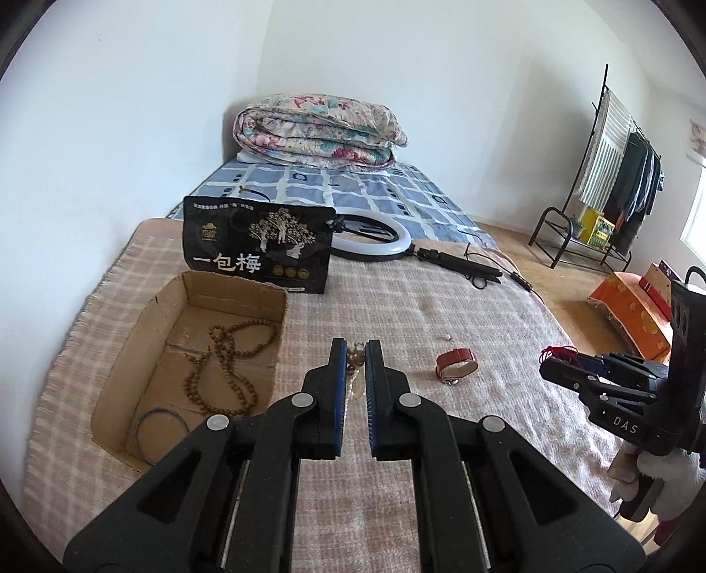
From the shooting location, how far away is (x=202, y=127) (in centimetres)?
70.4

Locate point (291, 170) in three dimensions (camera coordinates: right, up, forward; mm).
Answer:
(-252, 437, 1027)

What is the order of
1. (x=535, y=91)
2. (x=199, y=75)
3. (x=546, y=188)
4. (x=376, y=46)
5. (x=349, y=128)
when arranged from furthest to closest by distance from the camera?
(x=546, y=188)
(x=535, y=91)
(x=376, y=46)
(x=349, y=128)
(x=199, y=75)

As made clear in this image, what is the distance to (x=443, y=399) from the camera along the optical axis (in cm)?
32.0

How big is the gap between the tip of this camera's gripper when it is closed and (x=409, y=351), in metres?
0.273

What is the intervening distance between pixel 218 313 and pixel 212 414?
0.157 metres

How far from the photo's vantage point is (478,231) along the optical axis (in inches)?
34.66

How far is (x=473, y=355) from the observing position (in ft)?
1.084

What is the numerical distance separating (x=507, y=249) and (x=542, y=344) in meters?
1.440

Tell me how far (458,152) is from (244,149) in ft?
4.377

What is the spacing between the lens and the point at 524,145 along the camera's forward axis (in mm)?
1539

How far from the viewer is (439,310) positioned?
46.7cm

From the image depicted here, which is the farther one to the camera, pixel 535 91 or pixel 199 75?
pixel 535 91

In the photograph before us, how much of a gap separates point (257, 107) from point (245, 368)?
0.999m

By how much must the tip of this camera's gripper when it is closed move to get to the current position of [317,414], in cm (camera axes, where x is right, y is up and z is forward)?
(-1.1, -0.5, -5.9)

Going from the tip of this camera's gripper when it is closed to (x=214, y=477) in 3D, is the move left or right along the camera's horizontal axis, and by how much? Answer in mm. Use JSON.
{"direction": "left", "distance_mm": 31}

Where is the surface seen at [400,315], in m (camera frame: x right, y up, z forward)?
(0.076, -0.061, 0.441)

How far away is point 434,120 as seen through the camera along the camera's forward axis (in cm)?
144.1

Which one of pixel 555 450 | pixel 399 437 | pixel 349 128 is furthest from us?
pixel 349 128

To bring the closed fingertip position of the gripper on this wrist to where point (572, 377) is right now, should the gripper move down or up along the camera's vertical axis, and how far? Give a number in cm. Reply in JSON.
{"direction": "down", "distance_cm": 4.2}

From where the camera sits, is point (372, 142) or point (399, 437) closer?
point (399, 437)

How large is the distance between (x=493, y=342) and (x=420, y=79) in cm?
155.4

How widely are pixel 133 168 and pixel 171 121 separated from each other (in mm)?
204

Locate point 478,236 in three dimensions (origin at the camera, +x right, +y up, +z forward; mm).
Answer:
(413, 138, 834)

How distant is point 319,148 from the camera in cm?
105.6

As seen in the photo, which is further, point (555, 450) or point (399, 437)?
point (555, 450)

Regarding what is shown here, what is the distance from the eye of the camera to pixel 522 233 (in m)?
2.006
